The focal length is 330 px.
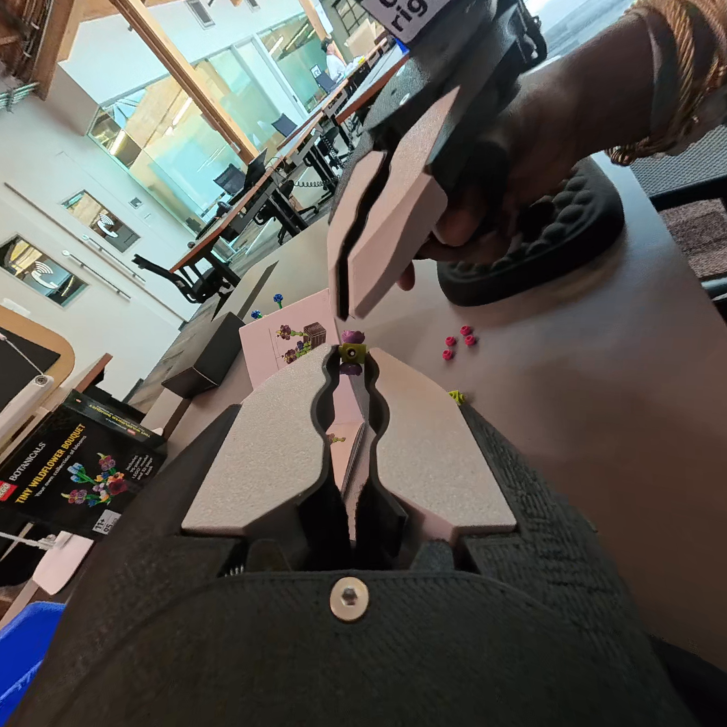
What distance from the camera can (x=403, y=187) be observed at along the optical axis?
123 mm

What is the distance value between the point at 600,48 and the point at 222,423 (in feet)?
0.771

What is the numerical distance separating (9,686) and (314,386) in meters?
0.233

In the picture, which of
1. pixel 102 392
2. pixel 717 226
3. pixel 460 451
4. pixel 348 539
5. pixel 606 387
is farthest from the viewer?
pixel 102 392

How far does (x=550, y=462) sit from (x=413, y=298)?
19.6 centimetres

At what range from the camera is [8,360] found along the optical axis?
1.363ft

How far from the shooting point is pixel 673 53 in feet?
0.501

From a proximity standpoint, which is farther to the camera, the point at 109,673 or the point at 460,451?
the point at 460,451

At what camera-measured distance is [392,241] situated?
0.399 ft

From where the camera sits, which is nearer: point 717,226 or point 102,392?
point 717,226

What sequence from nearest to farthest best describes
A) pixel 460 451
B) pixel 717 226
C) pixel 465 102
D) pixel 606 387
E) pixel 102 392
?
pixel 460 451, pixel 465 102, pixel 606 387, pixel 717 226, pixel 102 392

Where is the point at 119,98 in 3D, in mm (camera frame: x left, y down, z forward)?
(3243, -3498, 4347)

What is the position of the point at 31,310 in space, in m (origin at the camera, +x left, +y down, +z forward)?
(3.780, -0.598, 3.616)

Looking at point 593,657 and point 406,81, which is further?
point 406,81

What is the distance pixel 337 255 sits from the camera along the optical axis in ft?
0.461

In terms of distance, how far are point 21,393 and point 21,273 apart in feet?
15.826

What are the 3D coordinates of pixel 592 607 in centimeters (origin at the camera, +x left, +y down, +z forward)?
(-3.6, 3.9, 5.2)

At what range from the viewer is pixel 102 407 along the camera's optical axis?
1.365 ft

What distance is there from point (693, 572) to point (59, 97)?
6.579m

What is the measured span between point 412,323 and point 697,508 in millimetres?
204

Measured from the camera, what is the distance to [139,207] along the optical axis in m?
4.890

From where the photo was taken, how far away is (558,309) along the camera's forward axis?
206mm

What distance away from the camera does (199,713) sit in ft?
0.122
